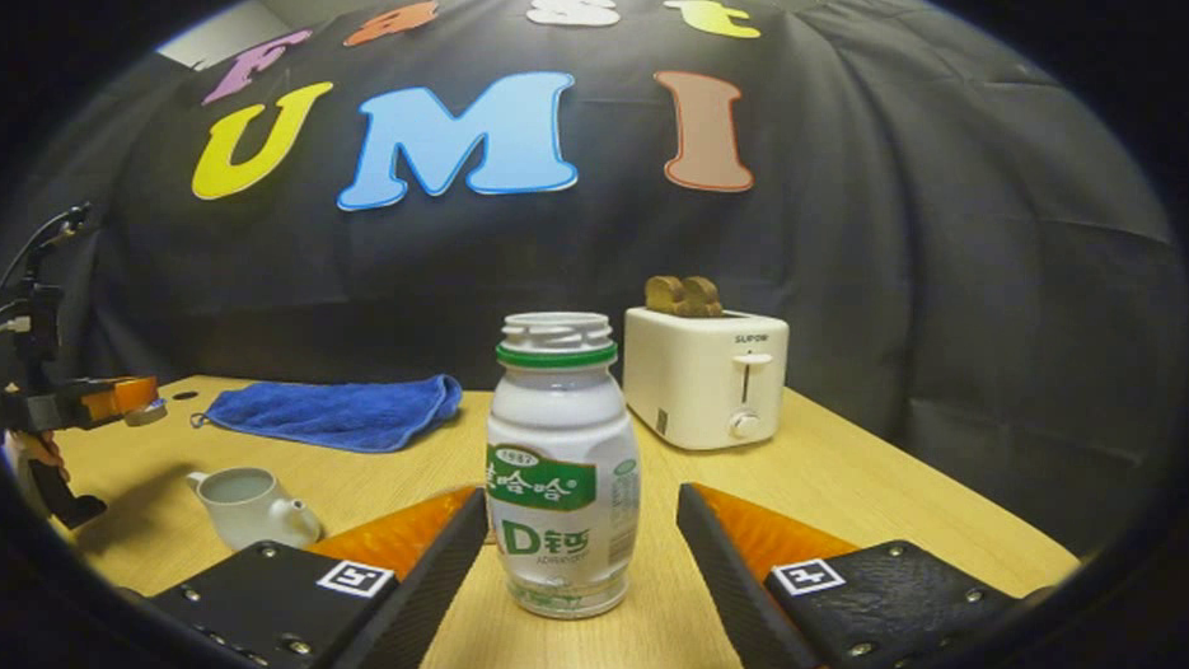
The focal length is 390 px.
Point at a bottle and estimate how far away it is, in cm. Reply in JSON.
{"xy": [565, 461], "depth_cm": 12.7}
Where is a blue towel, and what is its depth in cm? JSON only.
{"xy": [350, 416], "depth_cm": 38.4}
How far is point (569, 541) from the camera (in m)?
0.14
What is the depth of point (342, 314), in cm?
52.2
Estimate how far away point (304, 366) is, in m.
0.56
